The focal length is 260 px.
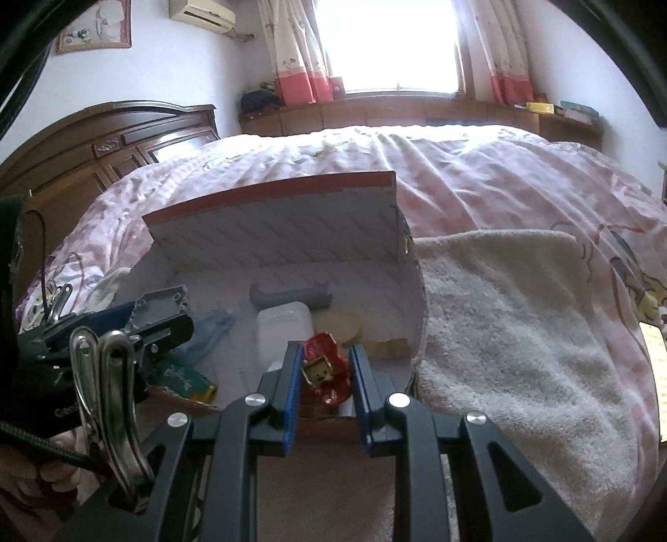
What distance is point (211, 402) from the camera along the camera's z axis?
0.154 m

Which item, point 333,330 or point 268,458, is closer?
point 268,458

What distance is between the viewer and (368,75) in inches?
82.52

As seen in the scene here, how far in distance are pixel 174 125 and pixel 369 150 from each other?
4.992 ft

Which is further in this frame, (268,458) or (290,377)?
(268,458)

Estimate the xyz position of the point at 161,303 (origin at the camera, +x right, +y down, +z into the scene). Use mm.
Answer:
(-131, 23, 162)

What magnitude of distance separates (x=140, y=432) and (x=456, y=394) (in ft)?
0.803

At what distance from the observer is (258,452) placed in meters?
0.061

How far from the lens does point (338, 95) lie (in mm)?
2189

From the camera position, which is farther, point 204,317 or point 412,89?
point 412,89

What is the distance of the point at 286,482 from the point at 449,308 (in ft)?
0.561

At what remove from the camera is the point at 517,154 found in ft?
1.253

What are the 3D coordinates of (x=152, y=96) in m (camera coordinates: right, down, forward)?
(-1.071, -1.087, 0.987)

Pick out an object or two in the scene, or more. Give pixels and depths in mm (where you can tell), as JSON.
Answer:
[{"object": "white towel", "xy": [500, 313], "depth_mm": 173}, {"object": "dark wooden headboard", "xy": [103, 142]}, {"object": "box", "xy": [416, 292]}]

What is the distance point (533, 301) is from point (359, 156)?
1.157ft

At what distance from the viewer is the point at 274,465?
0.391 ft

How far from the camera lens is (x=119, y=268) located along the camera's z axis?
0.347 m

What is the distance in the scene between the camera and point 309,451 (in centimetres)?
12.5
